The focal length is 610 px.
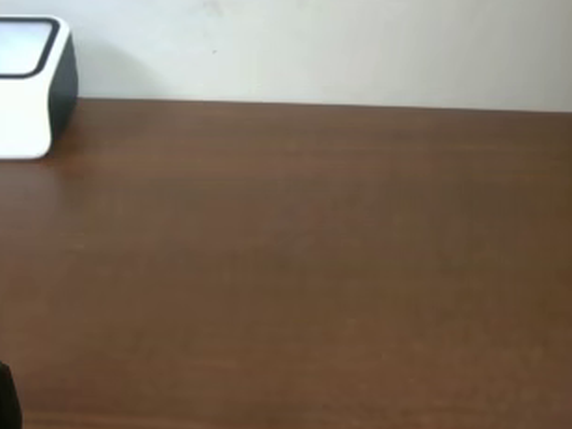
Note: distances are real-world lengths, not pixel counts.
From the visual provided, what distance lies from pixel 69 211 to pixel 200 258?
4.51 inches

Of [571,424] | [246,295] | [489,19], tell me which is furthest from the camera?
[489,19]

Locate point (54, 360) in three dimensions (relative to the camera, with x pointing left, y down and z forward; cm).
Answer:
(12.1, 7.6, 32.9)

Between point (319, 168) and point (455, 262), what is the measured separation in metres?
0.153

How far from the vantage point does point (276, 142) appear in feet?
1.793

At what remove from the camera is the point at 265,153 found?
1.734ft

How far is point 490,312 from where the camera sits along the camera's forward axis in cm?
36.1

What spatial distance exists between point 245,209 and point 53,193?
149 mm

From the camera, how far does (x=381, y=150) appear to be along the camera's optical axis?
0.538m

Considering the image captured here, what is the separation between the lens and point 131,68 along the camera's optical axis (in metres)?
0.612

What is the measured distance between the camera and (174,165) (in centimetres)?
51.0

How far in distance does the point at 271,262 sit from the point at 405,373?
0.393 feet

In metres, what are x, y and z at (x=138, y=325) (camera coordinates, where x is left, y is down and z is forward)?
(0.083, 0.062, 0.352)

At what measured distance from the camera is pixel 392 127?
0.577m

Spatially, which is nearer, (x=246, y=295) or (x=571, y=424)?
(x=571, y=424)

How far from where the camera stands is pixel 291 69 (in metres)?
0.606

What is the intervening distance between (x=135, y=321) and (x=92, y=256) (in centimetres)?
7.3

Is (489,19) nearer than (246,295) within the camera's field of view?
No

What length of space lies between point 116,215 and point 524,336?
28.7cm

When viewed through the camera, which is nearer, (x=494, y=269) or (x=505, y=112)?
(x=494, y=269)

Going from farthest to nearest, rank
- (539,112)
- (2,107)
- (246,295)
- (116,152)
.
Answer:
1. (539,112)
2. (116,152)
3. (2,107)
4. (246,295)

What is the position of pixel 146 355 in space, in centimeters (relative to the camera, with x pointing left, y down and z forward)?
(7.4, 7.5, 33.3)

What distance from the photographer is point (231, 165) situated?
1.678ft
